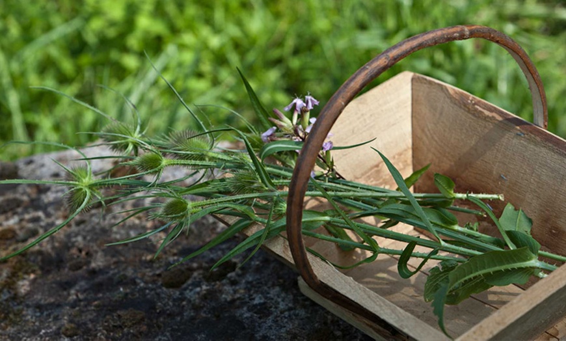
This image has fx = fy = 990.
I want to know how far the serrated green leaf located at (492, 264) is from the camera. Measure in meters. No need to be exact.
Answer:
1.15 m
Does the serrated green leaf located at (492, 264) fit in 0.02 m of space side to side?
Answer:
no
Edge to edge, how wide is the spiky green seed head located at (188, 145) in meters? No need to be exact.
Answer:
0.04 m
